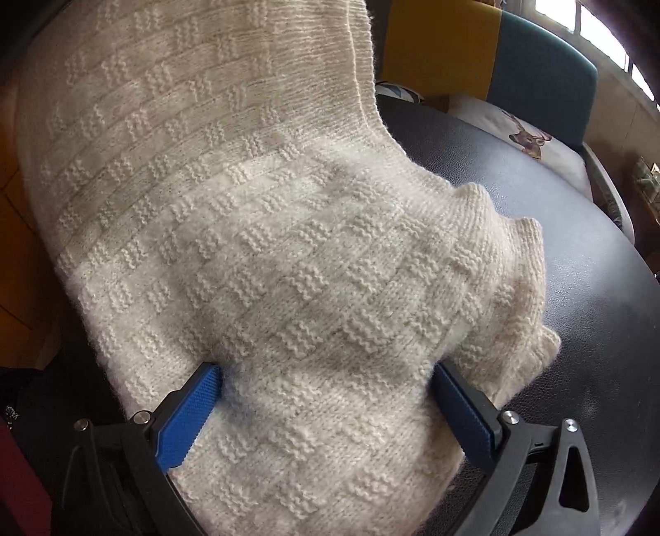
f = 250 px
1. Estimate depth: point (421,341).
98 mm
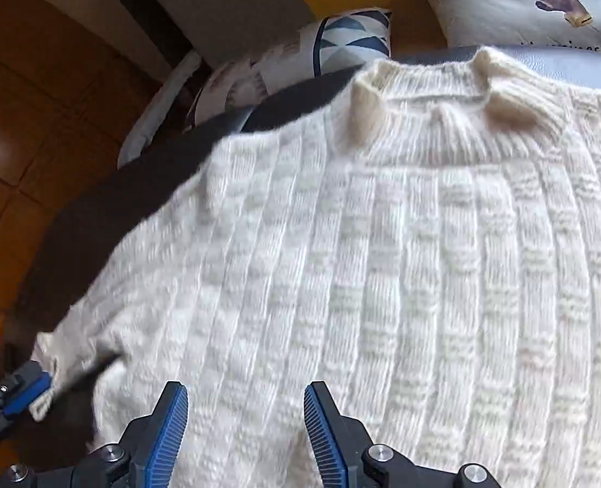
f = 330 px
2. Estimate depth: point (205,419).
144 mm
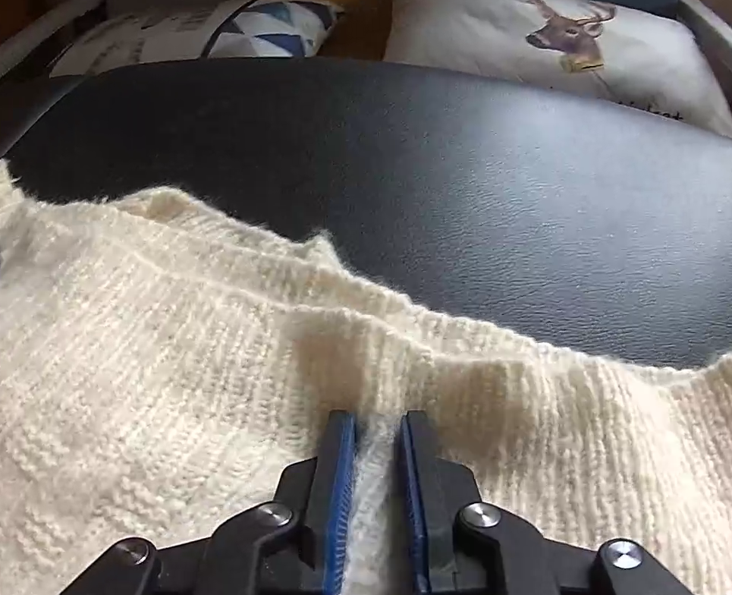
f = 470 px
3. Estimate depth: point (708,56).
493 mm
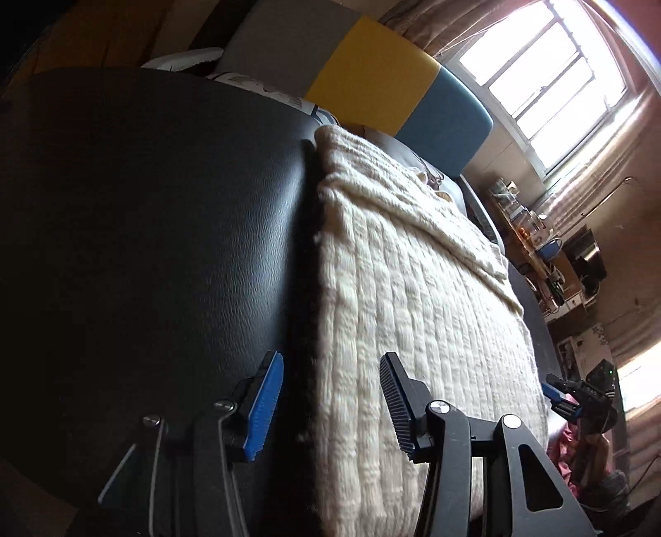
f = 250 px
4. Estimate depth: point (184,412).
98 mm
